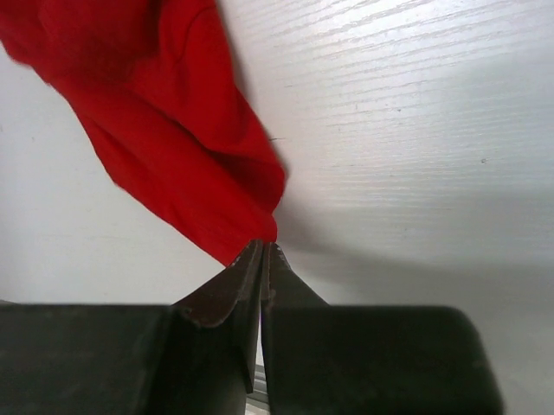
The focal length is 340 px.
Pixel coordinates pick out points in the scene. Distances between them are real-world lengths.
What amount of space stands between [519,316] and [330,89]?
0.14 m

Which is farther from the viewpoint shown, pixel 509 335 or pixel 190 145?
pixel 190 145

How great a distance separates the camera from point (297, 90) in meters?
0.17

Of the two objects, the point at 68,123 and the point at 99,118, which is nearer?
the point at 99,118

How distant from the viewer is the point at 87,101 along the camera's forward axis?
0.22m

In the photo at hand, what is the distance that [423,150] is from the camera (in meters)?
0.15

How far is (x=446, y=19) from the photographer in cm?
13.5

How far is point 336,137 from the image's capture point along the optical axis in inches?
6.73

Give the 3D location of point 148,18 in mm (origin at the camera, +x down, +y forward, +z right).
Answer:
(-105, 181, -70)

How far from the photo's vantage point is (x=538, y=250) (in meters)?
0.14

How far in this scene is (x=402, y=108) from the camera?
6.00 inches

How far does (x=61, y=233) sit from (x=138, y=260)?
110 mm

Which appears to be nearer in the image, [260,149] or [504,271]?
[504,271]

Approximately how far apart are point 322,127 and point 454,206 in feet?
0.24

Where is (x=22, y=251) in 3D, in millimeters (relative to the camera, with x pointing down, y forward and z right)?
(44, 381, -290)

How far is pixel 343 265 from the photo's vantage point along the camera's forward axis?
7.47 inches

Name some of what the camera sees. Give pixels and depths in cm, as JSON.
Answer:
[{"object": "red cloth", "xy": [164, 130], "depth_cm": 20.7}]
